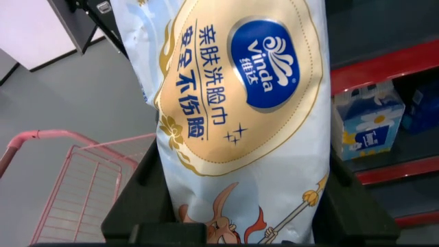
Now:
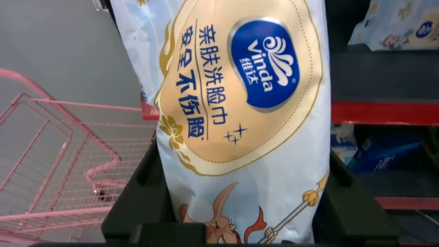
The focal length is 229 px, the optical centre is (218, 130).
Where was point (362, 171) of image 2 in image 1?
[422, 129]
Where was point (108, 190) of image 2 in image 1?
hidden
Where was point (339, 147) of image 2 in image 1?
[382, 109]
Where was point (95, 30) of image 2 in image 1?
[118, 71]
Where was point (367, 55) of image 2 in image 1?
out of view
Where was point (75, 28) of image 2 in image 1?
[103, 75]
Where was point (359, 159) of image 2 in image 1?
[413, 116]
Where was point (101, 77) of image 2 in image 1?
[134, 110]
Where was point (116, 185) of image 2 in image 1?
hidden
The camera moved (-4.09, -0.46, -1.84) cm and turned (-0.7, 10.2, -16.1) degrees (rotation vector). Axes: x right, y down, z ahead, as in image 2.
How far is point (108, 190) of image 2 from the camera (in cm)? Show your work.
Match in image 1: hidden, so can't triangulate
Depth by eye ≈ 112.9 cm
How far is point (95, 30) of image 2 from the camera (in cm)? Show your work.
Match in image 1: (118, 71)
Lens distortion: small
Without the rotation = (118, 71) rotated by (0.7, -10.2, 16.1) degrees = (89, 28)
Parallax in x = 89 - 95 = -6 px, too small to triangulate
Depth by eye ≈ 225.9 cm
